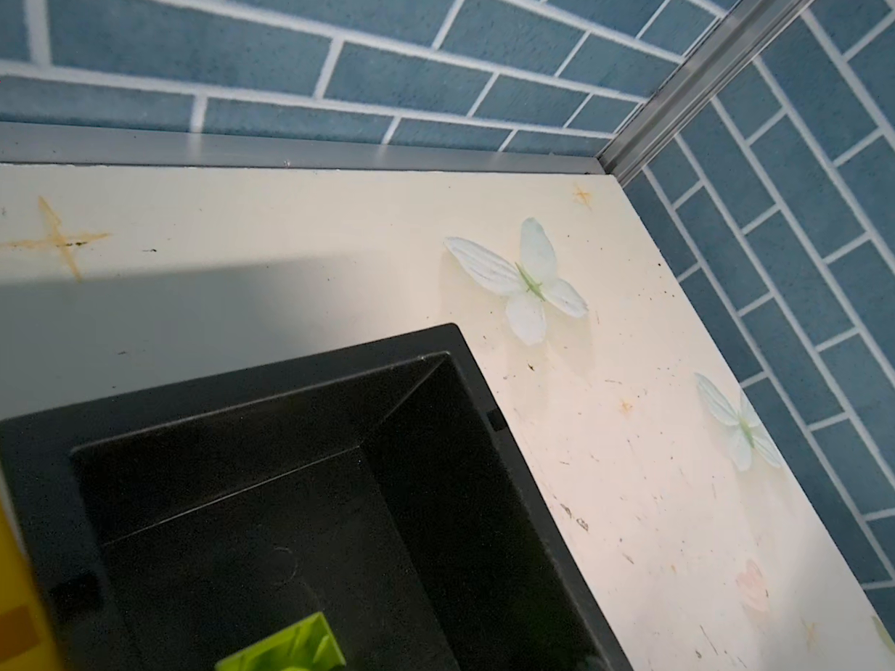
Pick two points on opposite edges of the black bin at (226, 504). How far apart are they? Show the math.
True span ≈ 12.2 cm
Edge pixels: (64, 654), (564, 546)
Span in the image = √((564 - 64)² + (654 - 546)²) = 512 px
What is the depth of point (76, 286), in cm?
18.2
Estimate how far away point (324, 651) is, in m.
0.154
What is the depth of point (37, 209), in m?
0.185
